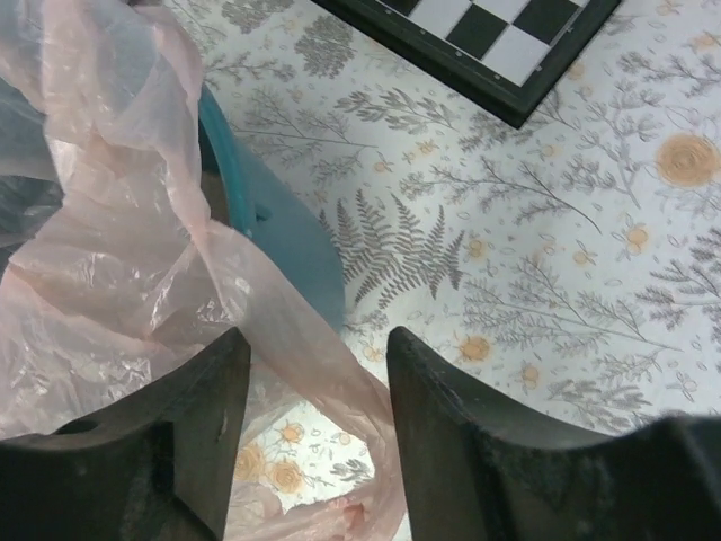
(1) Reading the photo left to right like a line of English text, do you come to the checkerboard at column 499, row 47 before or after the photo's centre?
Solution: after
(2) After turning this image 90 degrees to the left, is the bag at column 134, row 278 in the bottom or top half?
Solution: bottom
